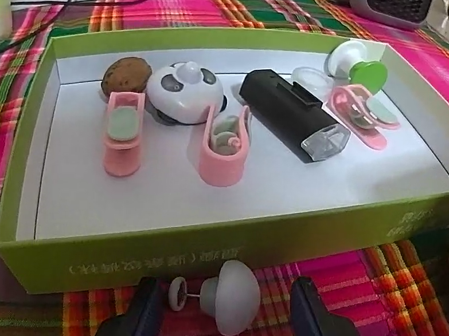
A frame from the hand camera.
Measured point to point, the white suction knob near (230, 296) and the box near (74, 226) are 75mm apart.
The width of the white suction knob near (230, 296) is 19mm.
From the lens, the box near (74, 226) is about 139mm away.
